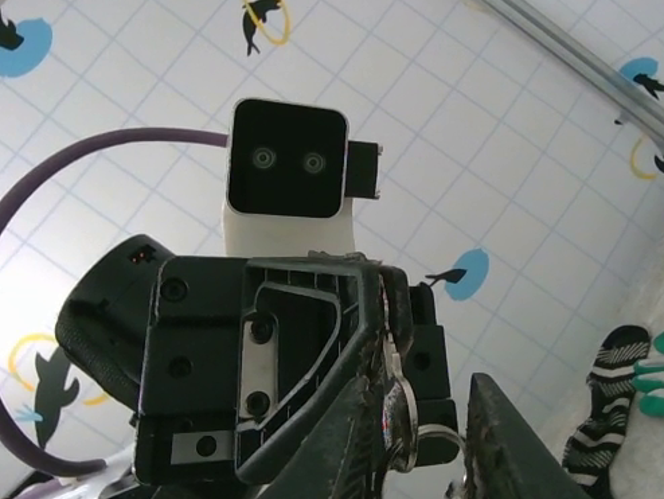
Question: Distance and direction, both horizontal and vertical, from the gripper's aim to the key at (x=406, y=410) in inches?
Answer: 0 inches to the left / 1 inch down

